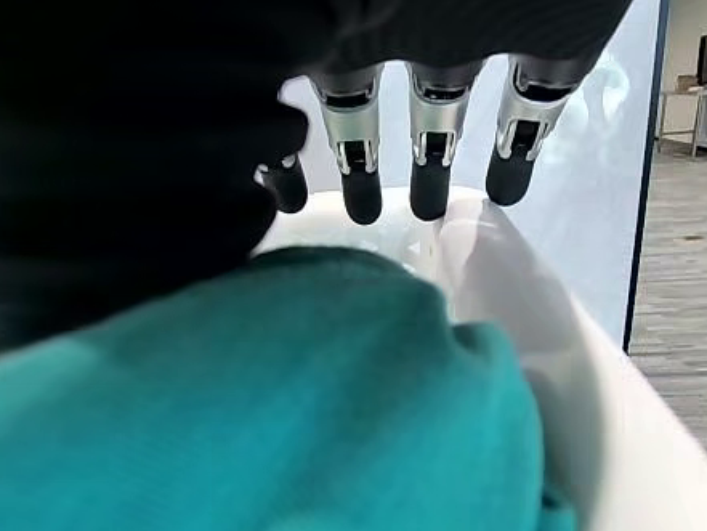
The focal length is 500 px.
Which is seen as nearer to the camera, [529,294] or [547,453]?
[547,453]

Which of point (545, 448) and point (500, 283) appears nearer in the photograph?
point (545, 448)

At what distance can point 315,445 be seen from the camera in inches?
2.13

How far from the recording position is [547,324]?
0.095 metres

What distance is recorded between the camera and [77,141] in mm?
52

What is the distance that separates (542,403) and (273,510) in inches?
1.95

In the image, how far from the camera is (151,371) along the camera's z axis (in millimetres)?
54

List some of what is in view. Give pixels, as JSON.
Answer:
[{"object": "teal cloth", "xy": [223, 480]}]

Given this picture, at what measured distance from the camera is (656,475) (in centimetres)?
6.4

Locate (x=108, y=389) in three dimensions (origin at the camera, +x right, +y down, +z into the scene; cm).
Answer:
(-2.5, 1.3, 5.3)

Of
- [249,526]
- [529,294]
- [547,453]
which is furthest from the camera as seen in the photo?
[529,294]

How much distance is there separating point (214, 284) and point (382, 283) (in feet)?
0.073

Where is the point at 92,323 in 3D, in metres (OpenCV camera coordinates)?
(-0.029, 0.007, 0.059)

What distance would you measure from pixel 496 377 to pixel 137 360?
0.043 metres

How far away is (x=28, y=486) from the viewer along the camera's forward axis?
0.152ft

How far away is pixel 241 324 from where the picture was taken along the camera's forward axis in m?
0.059

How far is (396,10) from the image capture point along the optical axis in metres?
0.064
